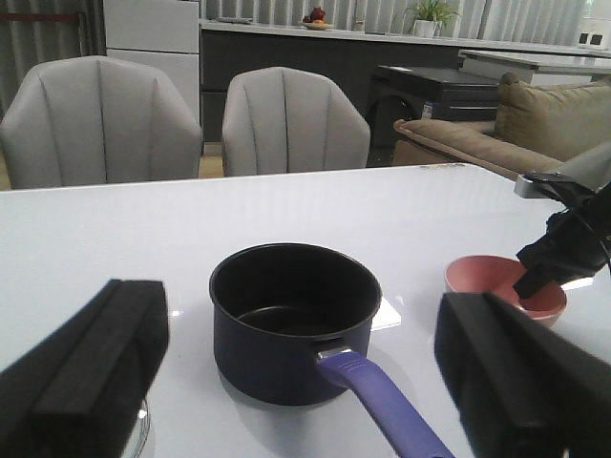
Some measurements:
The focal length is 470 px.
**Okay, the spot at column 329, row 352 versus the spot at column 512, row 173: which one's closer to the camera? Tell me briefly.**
That's the spot at column 329, row 352.

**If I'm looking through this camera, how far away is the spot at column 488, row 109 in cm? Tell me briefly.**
The depth is 221.9 cm.

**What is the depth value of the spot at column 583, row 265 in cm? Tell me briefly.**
About 51.0 cm from the camera.

